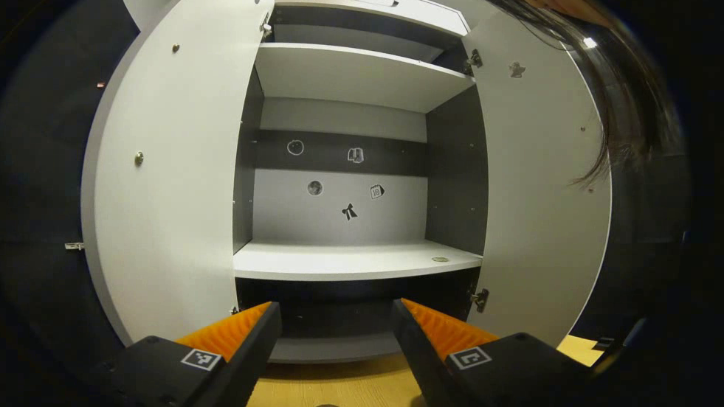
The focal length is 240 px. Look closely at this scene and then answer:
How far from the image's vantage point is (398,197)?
2.231 ft

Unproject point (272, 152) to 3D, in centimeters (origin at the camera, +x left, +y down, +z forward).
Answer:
(23.6, -15.2, 58.1)

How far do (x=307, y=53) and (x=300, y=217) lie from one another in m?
0.455

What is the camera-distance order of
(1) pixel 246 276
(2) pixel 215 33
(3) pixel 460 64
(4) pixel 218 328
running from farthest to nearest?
(3) pixel 460 64, (1) pixel 246 276, (2) pixel 215 33, (4) pixel 218 328

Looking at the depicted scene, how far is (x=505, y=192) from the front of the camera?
0.379 m

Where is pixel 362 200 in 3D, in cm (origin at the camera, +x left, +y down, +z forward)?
(-0.2, -1.0, 65.4)

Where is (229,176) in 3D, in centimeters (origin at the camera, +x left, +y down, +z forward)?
(18.4, -4.2, 29.1)

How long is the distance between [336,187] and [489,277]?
45.4 cm

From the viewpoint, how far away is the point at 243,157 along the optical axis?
428 mm

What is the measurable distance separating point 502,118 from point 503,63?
13.6 centimetres

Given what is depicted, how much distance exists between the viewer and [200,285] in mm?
182

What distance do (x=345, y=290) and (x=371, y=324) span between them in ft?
0.513

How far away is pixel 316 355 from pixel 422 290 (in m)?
0.396

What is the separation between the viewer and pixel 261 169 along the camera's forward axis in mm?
575

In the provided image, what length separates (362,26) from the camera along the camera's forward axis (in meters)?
0.432

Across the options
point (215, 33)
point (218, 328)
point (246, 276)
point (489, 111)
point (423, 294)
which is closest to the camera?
point (218, 328)

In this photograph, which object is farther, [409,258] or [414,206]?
[414,206]

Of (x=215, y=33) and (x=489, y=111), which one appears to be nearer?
(x=215, y=33)

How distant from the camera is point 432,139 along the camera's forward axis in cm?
66.2

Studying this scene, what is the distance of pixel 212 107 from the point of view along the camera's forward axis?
0.641ft

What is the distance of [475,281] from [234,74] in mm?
600

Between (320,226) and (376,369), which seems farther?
(320,226)

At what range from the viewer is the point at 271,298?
0.550 m
